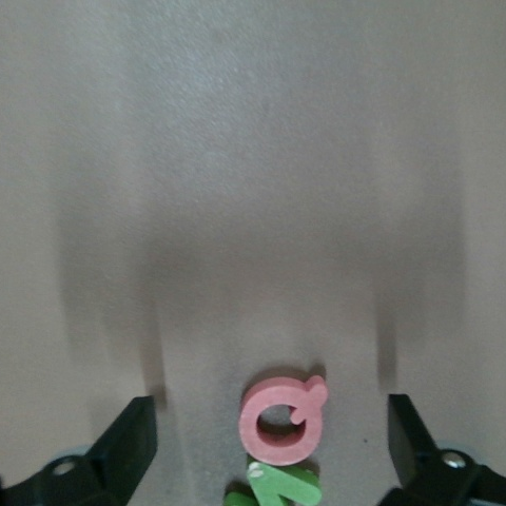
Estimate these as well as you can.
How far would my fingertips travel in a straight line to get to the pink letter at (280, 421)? Around 0.8 cm to the pink letter at (280, 421).
